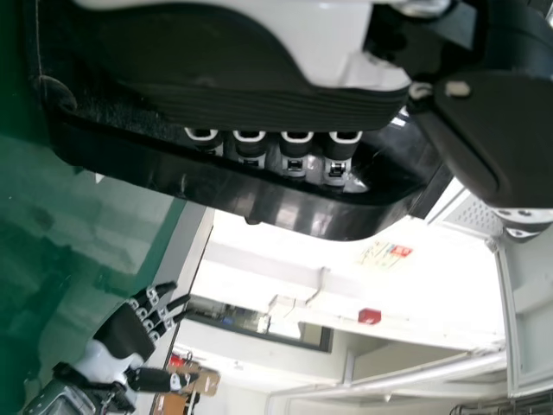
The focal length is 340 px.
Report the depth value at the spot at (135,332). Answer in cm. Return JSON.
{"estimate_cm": 31.2}
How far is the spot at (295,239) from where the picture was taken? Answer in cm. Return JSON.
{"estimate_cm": 106.7}
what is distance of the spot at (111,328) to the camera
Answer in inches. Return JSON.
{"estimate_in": 11.4}
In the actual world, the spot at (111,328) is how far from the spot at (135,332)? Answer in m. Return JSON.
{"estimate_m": 0.030}
